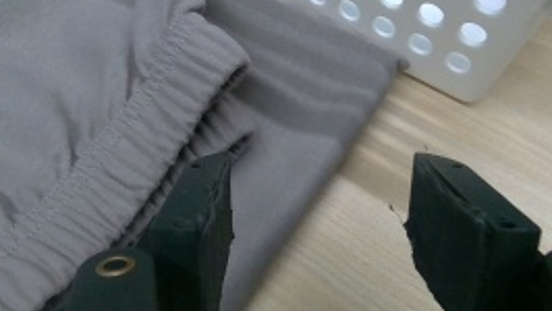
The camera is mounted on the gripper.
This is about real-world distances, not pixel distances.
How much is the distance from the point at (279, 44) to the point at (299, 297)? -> 0.100 metres.
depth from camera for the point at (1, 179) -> 0.150 metres.
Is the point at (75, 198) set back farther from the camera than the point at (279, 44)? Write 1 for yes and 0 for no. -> 0
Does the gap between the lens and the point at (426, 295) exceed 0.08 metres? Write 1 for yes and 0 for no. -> 1
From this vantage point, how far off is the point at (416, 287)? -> 0.149 metres.
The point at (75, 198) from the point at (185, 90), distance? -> 0.049 metres.
